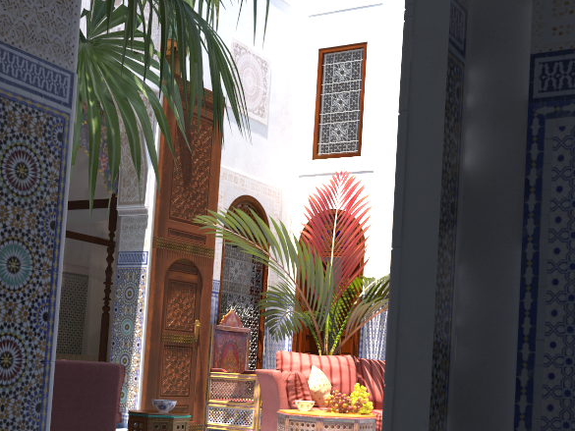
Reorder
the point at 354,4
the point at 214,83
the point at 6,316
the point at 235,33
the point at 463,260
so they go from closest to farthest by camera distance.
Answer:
the point at 463,260 < the point at 6,316 < the point at 214,83 < the point at 235,33 < the point at 354,4

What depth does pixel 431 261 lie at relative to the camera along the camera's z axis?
1380 millimetres

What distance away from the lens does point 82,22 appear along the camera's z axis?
218 inches

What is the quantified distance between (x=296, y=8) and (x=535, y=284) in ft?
21.0

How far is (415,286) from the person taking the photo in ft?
4.56

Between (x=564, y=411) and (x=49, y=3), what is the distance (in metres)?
1.61

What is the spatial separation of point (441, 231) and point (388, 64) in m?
5.80

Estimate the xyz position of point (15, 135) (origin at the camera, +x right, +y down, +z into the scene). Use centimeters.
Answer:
(-65, -18, 216)

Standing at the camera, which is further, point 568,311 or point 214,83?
point 214,83

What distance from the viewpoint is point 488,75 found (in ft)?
5.62

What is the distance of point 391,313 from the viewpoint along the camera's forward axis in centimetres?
140

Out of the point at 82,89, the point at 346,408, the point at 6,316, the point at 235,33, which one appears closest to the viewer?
the point at 6,316

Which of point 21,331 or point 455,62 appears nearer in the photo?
point 455,62

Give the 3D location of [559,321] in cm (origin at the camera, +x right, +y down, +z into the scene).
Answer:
(50, 19, 153)

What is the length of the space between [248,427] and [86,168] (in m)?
4.27

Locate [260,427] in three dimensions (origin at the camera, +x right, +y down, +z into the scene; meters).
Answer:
(-0.18, 1.41, 5.62)

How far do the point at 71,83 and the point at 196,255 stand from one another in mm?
3910

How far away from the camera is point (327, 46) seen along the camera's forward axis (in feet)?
24.9

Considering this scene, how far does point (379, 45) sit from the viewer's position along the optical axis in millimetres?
7312

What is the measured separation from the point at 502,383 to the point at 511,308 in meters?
0.14

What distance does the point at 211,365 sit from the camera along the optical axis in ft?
20.6

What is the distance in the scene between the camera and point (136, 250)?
5.97 meters

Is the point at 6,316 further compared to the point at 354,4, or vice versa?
the point at 354,4
